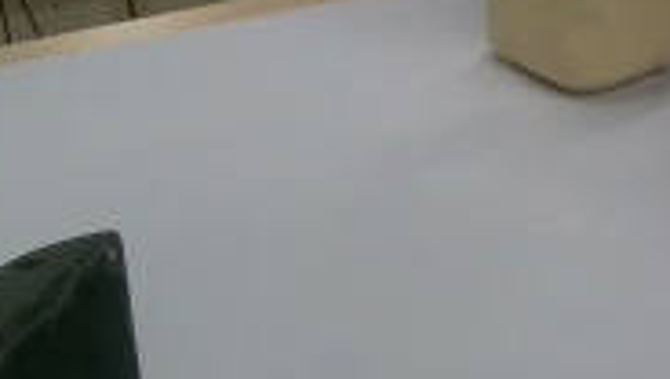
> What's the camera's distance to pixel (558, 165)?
Roughly 318mm from the viewpoint.
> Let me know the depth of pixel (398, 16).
Roughly 469mm.
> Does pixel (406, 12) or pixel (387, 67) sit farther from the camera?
Pixel (406, 12) is the more distant one.
